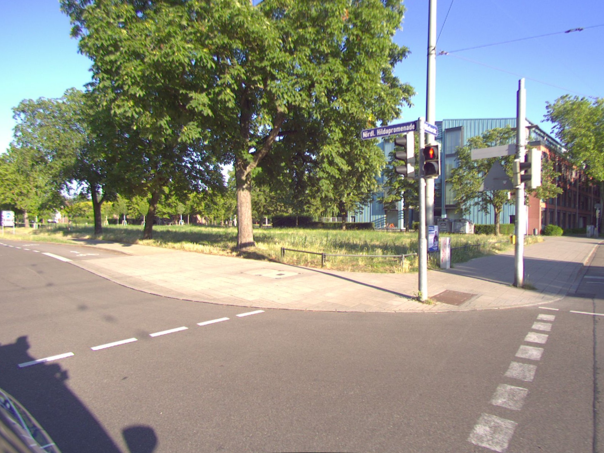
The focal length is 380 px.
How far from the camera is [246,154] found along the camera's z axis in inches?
556

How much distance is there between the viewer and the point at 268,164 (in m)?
15.0

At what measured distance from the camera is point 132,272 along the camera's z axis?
10338mm

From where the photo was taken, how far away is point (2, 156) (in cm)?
5635

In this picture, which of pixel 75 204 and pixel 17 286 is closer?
pixel 17 286

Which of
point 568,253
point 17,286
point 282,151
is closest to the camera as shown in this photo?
point 17,286

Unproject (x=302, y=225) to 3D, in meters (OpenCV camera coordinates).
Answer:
(0.18, -0.15, 57.67)

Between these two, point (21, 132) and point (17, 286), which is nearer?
point (17, 286)

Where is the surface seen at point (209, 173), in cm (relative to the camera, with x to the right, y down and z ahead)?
(-503, -282, 2082)

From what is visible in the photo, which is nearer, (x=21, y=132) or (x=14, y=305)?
(x=14, y=305)

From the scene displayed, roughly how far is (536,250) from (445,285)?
534 inches

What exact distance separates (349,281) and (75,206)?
37039mm

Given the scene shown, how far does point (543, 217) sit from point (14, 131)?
172ft

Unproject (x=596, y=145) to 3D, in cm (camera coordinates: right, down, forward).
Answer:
(3202, -858, 3982)

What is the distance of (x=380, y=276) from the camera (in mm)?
9243

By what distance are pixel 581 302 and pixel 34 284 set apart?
11747mm

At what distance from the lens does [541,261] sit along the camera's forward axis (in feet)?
45.5

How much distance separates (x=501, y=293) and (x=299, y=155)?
12.0 meters

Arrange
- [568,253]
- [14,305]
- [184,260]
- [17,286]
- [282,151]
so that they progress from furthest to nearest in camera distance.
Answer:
[568,253] → [282,151] → [184,260] → [17,286] → [14,305]

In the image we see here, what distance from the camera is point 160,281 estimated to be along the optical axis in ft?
29.2

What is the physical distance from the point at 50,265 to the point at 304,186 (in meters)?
11.5

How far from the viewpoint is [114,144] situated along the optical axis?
62.2ft

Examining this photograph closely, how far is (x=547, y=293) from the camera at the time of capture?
791cm
